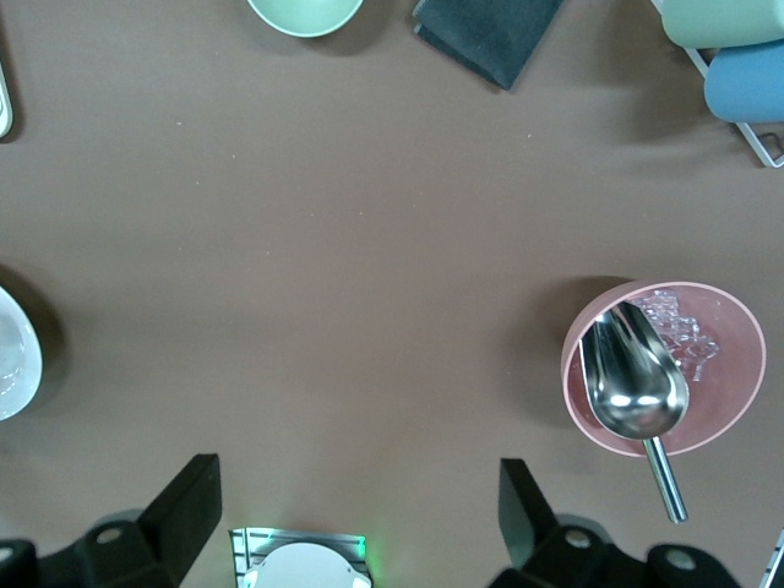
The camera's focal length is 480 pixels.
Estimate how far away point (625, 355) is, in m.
0.501
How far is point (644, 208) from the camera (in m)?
0.516
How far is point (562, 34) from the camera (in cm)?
46.5
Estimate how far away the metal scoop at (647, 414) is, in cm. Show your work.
Real size ≈ 8.4 cm
Edge pixels: (617, 434), (687, 389)
Size in the image = √((687 − 617)² + (434 − 389)²) = 83 px
Distance from the camera = focal length × real size ÷ size in the image = 480 × 8.4 ÷ 83 = 48.6 cm
